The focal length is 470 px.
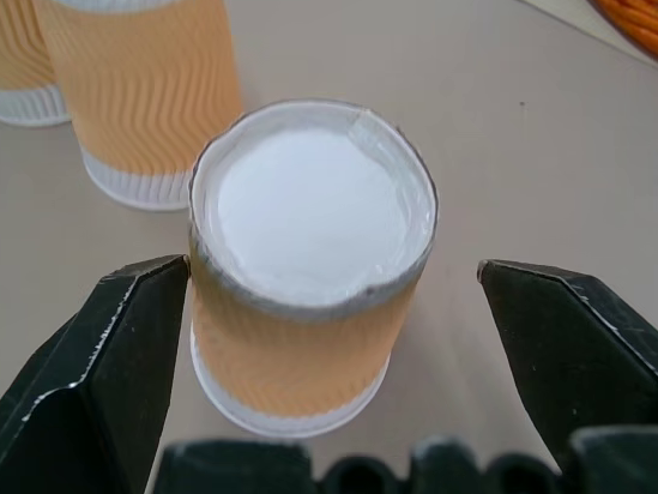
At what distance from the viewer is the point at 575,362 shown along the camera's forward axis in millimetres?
75

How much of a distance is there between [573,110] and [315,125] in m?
0.184

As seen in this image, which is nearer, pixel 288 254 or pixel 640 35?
pixel 288 254

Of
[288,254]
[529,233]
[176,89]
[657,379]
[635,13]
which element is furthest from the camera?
[635,13]

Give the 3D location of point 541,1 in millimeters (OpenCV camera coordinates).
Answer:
(123, -142, 279)

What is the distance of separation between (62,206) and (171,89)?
0.215 feet

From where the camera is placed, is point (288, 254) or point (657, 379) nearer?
point (657, 379)

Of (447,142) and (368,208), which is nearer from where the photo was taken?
(368,208)

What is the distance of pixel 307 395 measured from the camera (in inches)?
4.73

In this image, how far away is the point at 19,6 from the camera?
0.165 metres

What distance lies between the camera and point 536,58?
25.3 centimetres

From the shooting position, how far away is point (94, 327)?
6.4 centimetres

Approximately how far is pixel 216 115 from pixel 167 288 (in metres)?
0.093

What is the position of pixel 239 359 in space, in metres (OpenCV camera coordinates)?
(-0.021, 0.026, 0.110)

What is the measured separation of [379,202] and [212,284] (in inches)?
1.45

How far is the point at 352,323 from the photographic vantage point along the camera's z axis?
0.307 ft

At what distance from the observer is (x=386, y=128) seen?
101 mm

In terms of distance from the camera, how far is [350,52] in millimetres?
238

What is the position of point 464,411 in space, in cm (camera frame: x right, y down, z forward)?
(4.2, 5.1, 15.0)

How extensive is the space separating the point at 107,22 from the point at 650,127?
24.3 centimetres

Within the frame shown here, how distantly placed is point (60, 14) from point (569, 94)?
227mm

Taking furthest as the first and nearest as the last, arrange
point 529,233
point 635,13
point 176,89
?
point 635,13 → point 529,233 → point 176,89

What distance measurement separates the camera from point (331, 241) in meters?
0.091
